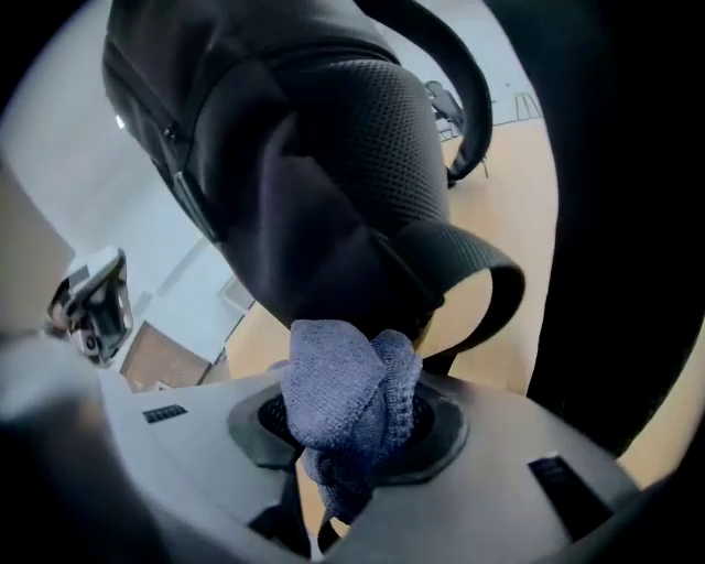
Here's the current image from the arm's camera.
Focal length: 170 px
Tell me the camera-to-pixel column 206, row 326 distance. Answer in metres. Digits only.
2.22
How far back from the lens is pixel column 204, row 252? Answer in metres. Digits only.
2.22
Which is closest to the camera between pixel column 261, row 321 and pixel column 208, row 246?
pixel column 261, row 321
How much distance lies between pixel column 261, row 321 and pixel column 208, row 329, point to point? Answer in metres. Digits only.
2.99
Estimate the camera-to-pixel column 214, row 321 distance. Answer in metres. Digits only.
2.37
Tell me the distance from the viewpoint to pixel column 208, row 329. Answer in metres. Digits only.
2.23
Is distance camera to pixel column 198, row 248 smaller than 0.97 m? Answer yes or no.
no
